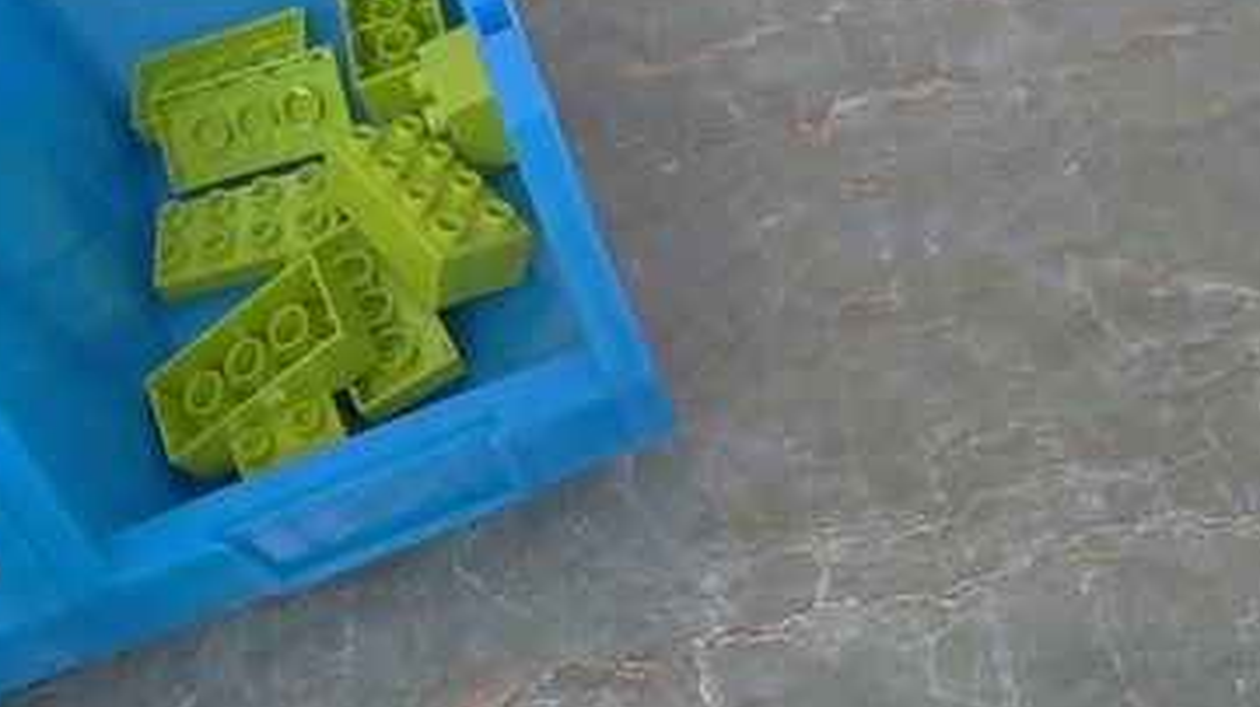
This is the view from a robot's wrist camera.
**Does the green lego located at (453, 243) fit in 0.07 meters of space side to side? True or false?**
true

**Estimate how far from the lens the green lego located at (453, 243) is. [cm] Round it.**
38 centimeters

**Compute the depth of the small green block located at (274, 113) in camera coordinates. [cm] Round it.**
44 centimeters

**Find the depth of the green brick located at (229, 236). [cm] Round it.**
43 centimeters

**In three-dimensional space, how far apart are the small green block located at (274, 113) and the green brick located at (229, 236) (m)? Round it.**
0.05 meters

